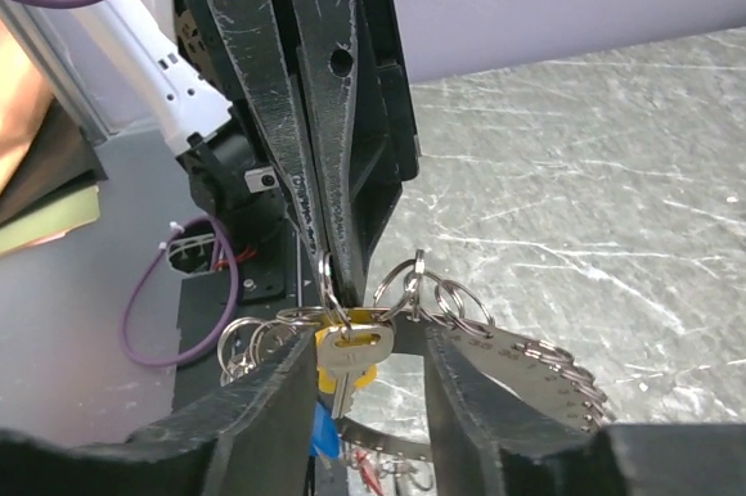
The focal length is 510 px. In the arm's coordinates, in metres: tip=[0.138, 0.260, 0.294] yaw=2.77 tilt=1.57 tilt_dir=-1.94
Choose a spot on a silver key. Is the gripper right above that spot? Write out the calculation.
Silver key: at (349, 350)
Spot straight below the gripper: (374, 362)
Offset right in the picture ≈ -0.008 m
Offset up in the picture ≈ 0.004 m
Picture right, in the arm's axes = (cos(yaw), sin(yaw)) = (cos(2.77), sin(2.77)) = (-0.932, 0.363)
Picture up, in the arm's axes = (-sin(yaw), cos(yaw)) = (-0.363, -0.932)
Move = offset right × picture right + offset up × picture up = -0.008 × (-0.932, 0.363) + 0.004 × (-0.363, -0.932) = (0.006, -0.007) m
Goal = tip + move = (0.138, 0.260) + (0.006, -0.007) = (0.144, 0.253) m
Length of the move = √(0.006² + (-0.007)²) = 0.009 m
Lined up (within 0.02 m)? 0.009 < 0.02, so yes
